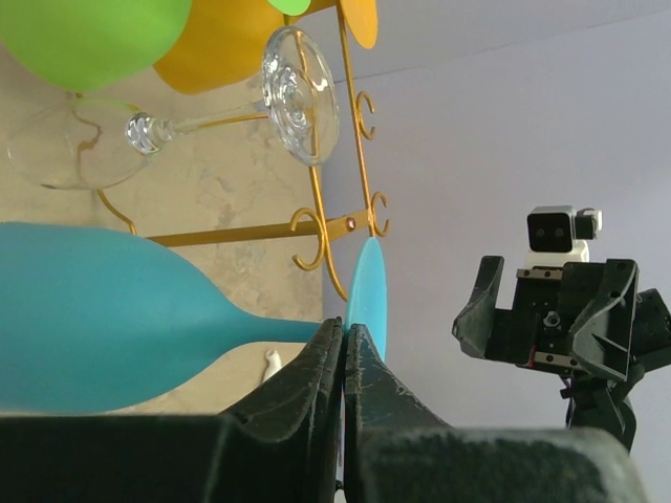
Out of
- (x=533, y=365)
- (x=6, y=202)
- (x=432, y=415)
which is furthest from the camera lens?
(x=6, y=202)

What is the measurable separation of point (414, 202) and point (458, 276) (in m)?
0.174

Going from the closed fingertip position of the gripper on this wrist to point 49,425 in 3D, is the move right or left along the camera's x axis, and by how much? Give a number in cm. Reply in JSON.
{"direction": "left", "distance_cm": 2.4}

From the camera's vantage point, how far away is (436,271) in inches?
34.33

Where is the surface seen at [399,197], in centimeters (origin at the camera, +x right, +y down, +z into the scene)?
(13.4, -11.1, 92.3)

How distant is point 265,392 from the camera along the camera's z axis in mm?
88

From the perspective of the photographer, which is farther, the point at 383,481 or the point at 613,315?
the point at 613,315

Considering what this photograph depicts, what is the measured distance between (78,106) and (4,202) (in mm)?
200

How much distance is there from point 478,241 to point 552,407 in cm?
32.2

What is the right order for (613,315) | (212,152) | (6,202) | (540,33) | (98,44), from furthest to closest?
(540,33) → (212,152) → (6,202) → (613,315) → (98,44)

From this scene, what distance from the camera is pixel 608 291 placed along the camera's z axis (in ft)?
1.129

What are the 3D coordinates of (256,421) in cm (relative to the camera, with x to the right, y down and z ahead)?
(-1.2, 2.7, 7.1)

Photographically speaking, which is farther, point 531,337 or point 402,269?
point 402,269

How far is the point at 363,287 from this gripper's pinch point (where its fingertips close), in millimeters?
22

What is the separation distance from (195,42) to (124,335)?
0.856 ft

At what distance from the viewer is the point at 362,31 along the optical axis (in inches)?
12.88

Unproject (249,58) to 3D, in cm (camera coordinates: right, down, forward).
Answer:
(-6.7, -15.2, 36.1)

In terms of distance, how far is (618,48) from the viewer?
75.6 centimetres

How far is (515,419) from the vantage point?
0.780 meters

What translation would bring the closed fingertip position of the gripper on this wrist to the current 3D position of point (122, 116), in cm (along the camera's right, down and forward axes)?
(-13.2, -10.7, 13.3)

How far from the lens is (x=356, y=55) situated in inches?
35.42

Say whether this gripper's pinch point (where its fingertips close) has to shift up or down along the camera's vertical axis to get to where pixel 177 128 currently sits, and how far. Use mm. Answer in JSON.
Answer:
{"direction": "up", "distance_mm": 99}

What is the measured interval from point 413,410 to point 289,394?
24 mm

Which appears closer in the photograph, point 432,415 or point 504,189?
point 432,415

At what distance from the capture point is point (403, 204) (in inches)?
36.15

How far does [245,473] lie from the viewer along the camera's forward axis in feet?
0.133

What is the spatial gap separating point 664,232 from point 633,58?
0.310 meters
